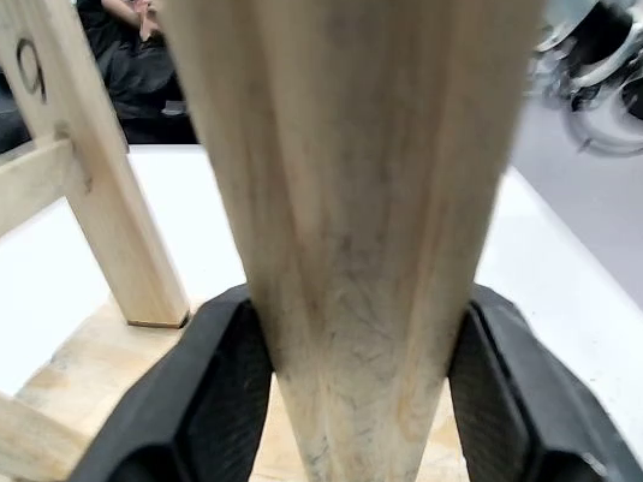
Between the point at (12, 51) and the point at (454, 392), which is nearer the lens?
The closer one is the point at (454, 392).
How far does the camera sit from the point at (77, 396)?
About 205 mm from the camera.
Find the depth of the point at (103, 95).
Its depth is about 191 mm.
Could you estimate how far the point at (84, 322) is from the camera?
I'd say 263 mm.
